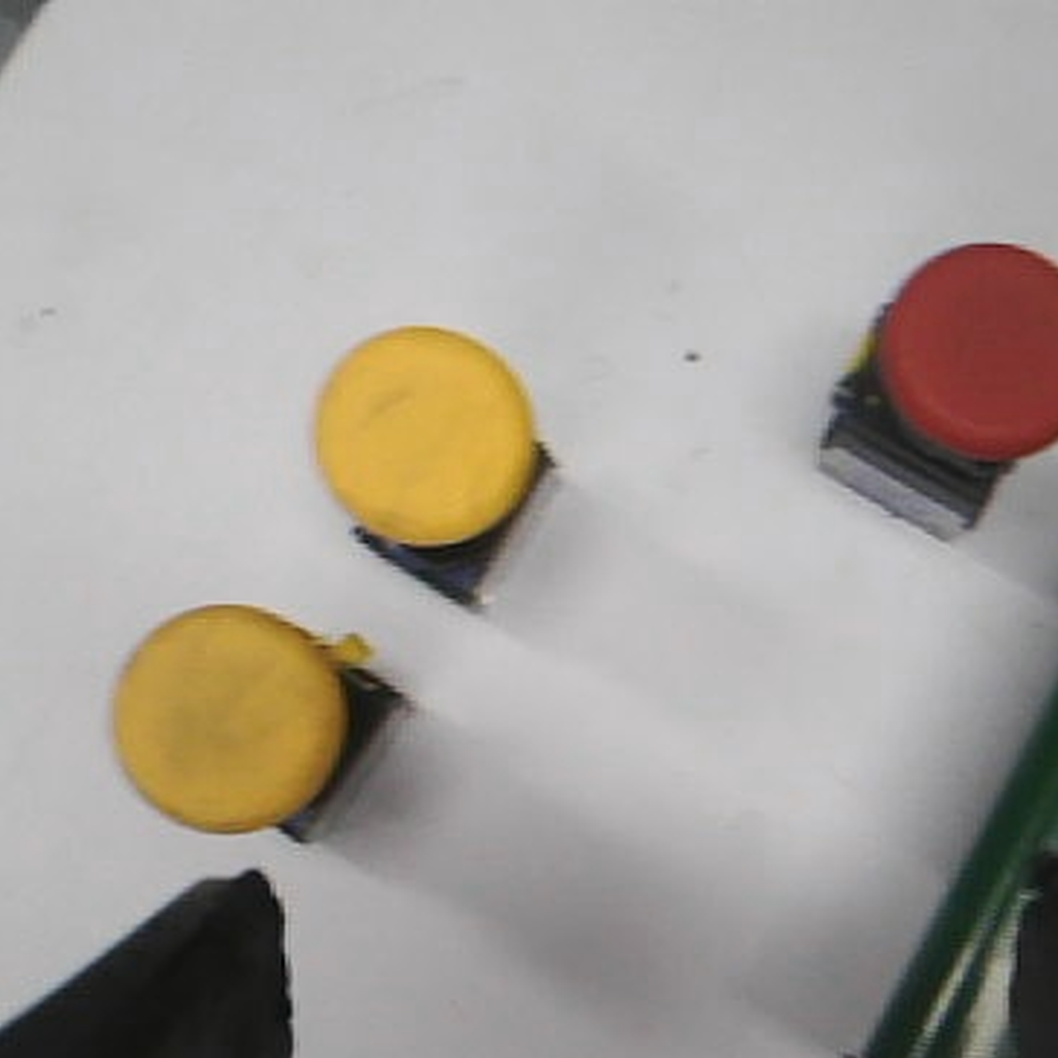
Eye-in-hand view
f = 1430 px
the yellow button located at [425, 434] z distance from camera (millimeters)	245
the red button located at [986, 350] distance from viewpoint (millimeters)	249
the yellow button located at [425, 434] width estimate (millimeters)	36
